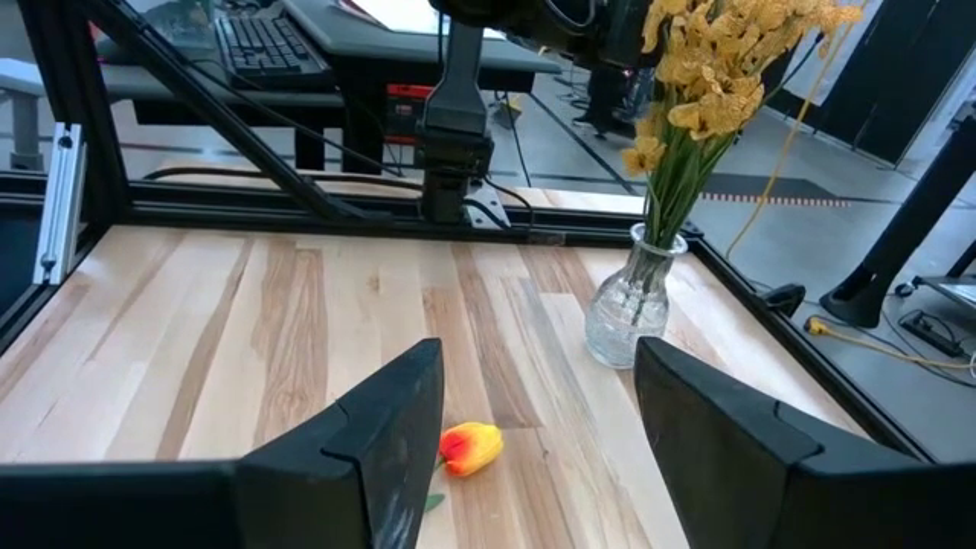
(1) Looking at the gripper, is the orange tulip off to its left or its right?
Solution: left
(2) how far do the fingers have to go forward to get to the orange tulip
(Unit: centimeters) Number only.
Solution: 19.0
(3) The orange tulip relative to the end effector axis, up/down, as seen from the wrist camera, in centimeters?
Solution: 17.9 down
